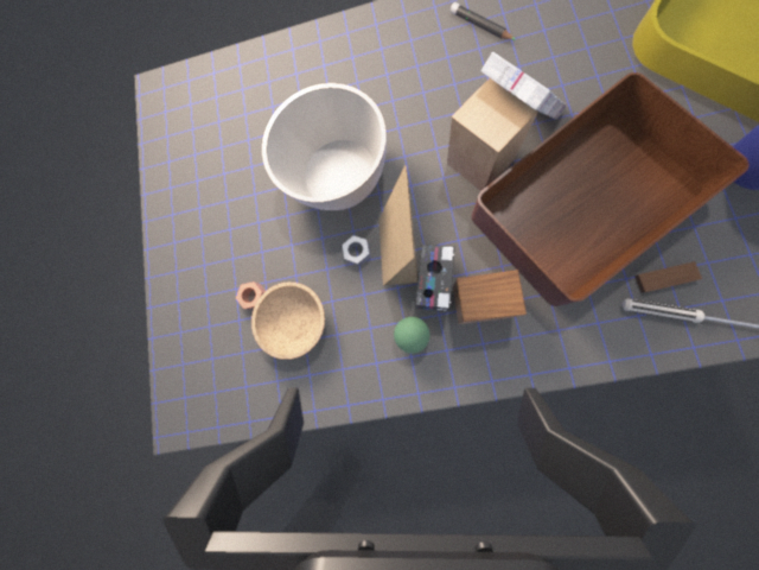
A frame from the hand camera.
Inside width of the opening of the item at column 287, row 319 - 0.086 metres
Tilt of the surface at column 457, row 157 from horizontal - 90 deg
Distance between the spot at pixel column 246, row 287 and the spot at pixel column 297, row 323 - 0.083 metres
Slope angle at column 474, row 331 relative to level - 0 deg
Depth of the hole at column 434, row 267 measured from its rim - 0.018 metres
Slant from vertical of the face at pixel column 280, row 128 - 7 deg
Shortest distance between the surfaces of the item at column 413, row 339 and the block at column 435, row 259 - 0.012 metres
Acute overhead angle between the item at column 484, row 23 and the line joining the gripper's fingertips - 39 deg
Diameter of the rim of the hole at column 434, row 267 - 0.017 metres
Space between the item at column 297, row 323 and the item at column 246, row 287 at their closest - 0.009 metres
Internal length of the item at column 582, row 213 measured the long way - 0.224 metres
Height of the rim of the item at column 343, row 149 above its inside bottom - 0.076 metres
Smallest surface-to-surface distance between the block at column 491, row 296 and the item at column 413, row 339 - 0.037 metres
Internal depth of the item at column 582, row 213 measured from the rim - 0.054 metres
